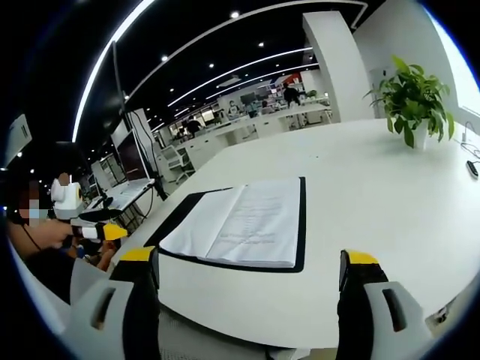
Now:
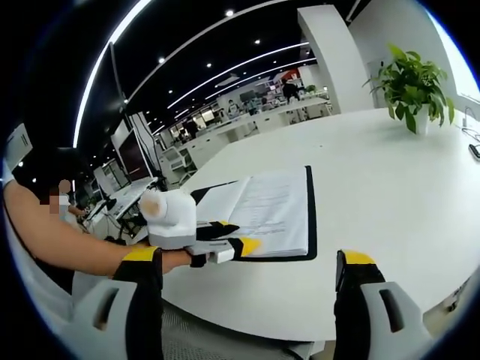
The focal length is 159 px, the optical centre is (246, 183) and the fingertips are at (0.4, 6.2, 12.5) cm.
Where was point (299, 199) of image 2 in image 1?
[291, 212]
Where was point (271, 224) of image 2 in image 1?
[262, 235]
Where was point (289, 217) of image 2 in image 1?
[279, 229]
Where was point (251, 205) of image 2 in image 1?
[244, 215]
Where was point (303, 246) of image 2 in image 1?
[290, 259]
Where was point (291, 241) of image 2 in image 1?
[279, 253]
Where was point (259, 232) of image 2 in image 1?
[250, 241]
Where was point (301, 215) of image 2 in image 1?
[292, 228]
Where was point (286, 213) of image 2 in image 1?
[277, 225]
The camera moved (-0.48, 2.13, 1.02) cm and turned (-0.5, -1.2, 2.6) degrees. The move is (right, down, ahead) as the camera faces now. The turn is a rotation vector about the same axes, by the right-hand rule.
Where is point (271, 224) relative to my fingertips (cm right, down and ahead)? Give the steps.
Match in image 1: (262, 235)
Lens distortion: small
Corrected for the turn = (262, 235) rotated by (0.5, 1.2, -2.6) degrees = (268, 233)
Parallax in y = 233 − 224 = 9 px, too small to triangulate
Depth ≈ 30.0 cm
Right of the camera ≈ 4.9 cm
Down from the camera ≈ 8.0 cm
From the fingertips = (right, down, depth) − fingertips = (4.9, 8.0, 30.0) − (0.4, 6.2, 12.5) = (4.5, 1.8, 17.5) cm
Between the fingers? no
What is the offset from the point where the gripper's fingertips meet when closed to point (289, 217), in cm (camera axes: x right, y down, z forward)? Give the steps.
Match in image 1: (279, 229)
Lens distortion: small
Corrected for the turn = (279, 229) rotated by (0.5, 1.2, -2.6) degrees = (284, 226)
Parallax in y = 226 − 217 = 9 px, too small to triangulate
Depth ≈ 29.8 cm
Right of the camera ≈ 8.3 cm
Down from the camera ≈ 6.6 cm
From the fingertips = (right, down, depth) − fingertips = (8.3, 6.6, 29.8) − (0.4, 6.2, 12.5) = (7.9, 0.4, 17.3) cm
Between the fingers? no
